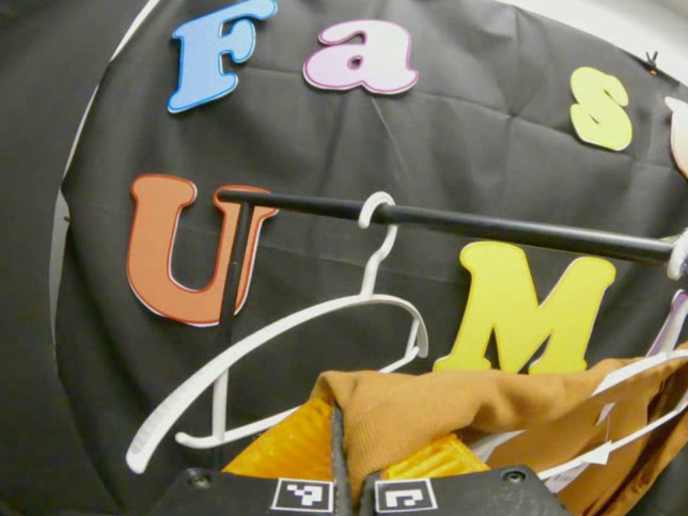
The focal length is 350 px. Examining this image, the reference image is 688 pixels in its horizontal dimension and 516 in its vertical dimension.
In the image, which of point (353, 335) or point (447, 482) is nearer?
point (447, 482)

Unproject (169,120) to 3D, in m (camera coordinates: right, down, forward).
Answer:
(-0.343, -0.297, 0.552)

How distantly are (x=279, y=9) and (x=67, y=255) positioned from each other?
745mm

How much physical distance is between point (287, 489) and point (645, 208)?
32.50 inches

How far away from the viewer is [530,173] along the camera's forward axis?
0.54 meters

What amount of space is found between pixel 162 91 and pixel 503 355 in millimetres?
866

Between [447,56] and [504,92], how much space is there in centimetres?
13.9

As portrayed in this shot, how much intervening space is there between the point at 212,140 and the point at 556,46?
766mm

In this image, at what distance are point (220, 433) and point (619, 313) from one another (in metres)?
0.72

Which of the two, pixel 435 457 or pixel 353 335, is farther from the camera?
pixel 353 335

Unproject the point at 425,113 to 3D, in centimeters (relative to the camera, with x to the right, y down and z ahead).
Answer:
(14.3, -28.9, 54.3)

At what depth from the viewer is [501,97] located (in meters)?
0.53

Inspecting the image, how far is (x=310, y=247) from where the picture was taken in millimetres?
559

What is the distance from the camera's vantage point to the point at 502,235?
196 mm

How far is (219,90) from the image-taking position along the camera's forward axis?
542mm

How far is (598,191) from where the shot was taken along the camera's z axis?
52.4cm

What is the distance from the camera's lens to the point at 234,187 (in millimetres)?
560

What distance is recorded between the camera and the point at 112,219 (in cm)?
55.3

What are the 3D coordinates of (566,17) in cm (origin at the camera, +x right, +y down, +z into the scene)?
(58.6, -72.0, 53.5)

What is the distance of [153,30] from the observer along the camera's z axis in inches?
20.26

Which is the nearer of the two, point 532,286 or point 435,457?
point 435,457
